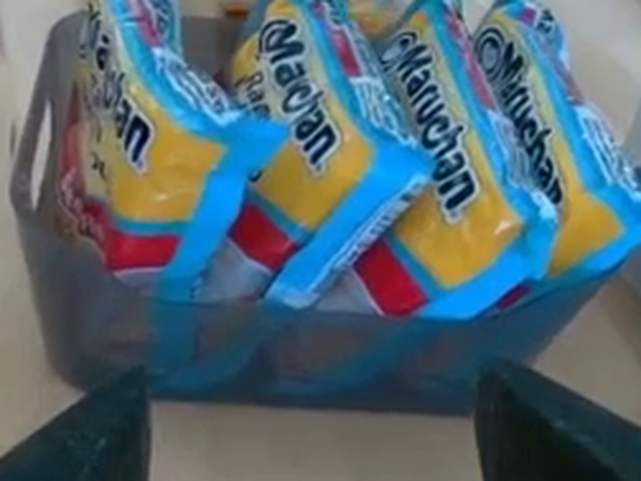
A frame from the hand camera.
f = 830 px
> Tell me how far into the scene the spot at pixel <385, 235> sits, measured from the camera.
10 in
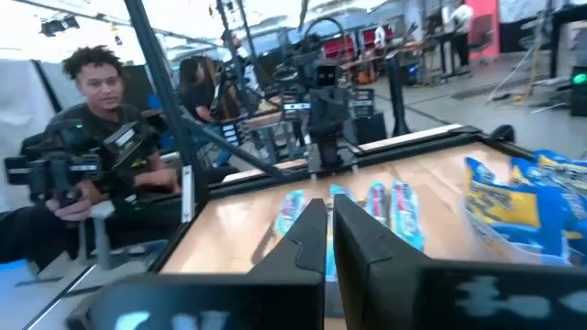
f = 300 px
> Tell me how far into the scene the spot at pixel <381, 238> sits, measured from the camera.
3 in
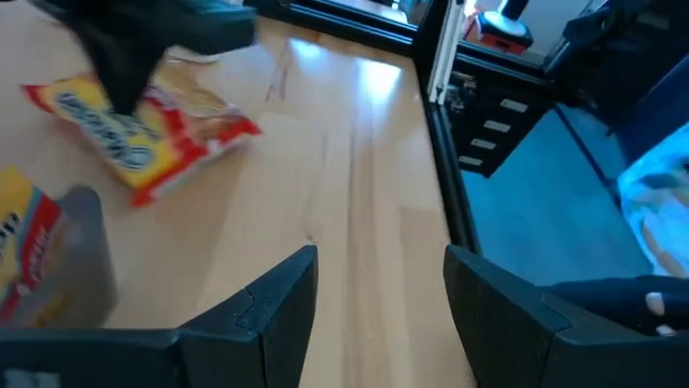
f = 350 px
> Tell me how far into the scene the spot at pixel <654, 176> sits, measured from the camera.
72 in
